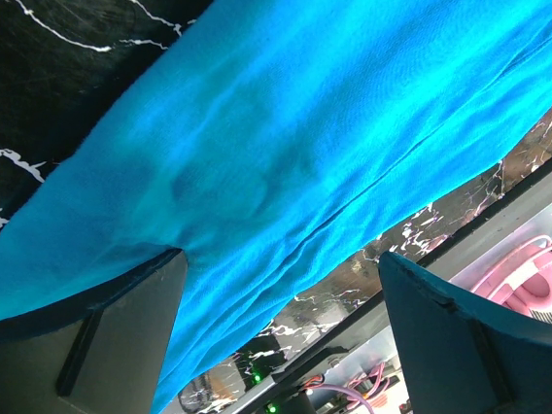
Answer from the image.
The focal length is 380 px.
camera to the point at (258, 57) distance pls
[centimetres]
9.5 centimeters
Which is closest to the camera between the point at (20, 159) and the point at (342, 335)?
the point at (20, 159)
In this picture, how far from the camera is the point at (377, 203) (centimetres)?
18.3 centimeters
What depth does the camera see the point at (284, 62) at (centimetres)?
10.1 centimeters
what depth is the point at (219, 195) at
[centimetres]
12.7 centimeters
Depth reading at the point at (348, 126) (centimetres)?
12.6 centimeters
